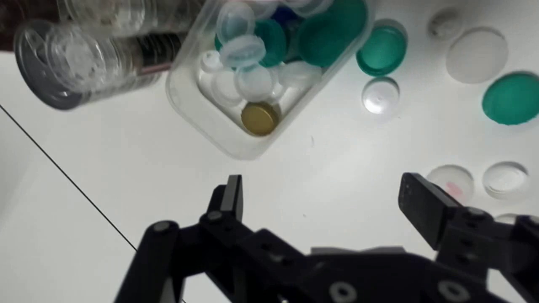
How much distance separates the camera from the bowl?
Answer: 316mm.
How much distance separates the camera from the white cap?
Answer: 261mm.
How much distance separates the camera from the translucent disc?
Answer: 228mm.
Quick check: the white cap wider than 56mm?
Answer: No.
